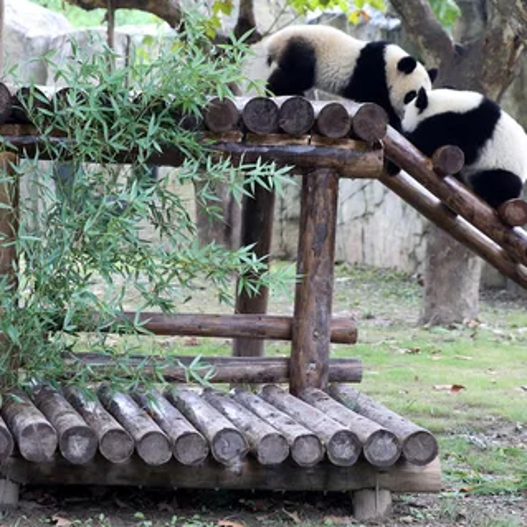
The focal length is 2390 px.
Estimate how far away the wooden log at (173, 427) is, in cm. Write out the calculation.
Endpoints: (150, 390), (200, 464)
Physical size ~ 34.3 cm
Apparent size = sqrt((200 - 150)**2 + (464 - 390)**2) = 89 px
Depth = focal length * physical size / apparent size = 2390 * 34.3 / 89 = 921.1 cm
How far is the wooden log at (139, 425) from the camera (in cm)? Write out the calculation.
Endpoints: (106, 386), (163, 464)
Physical size ~ 36.9 cm
Apparent size = sqrt((163 - 106)**2 + (464 - 386)**2) = 97 px
Depth = focal length * physical size / apparent size = 2390 * 36.9 / 97 = 909.2 cm
